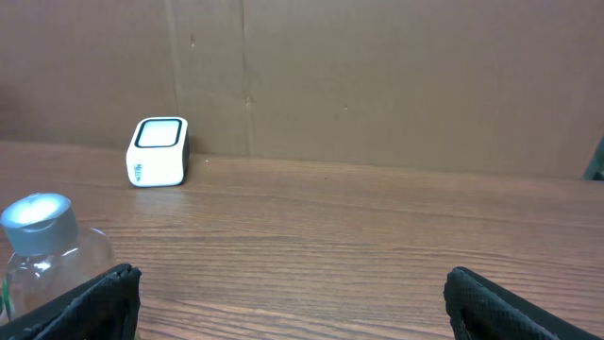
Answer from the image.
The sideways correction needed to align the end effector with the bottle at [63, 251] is 5 inches left.
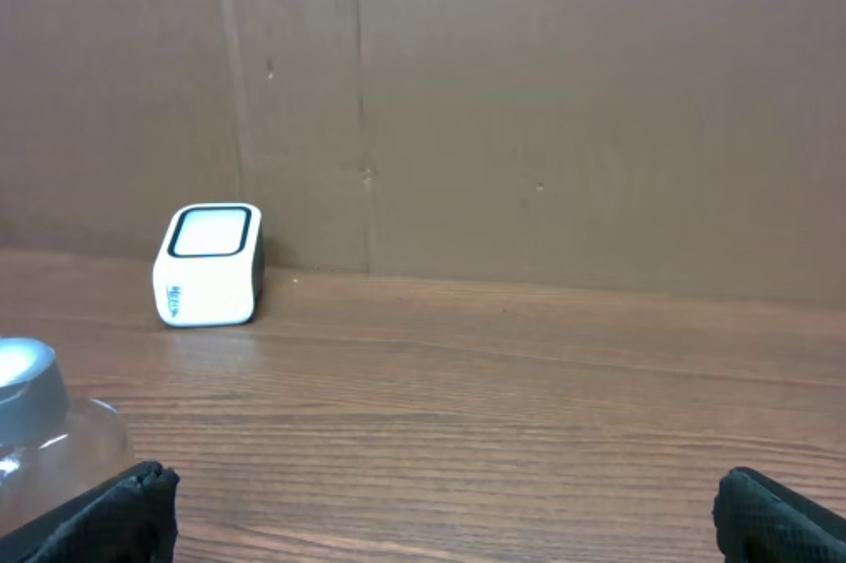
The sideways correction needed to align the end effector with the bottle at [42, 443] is 5 inches left.
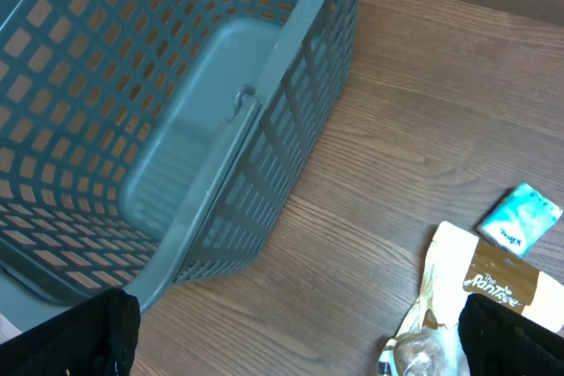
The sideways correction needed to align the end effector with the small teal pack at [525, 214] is 10 inches right.
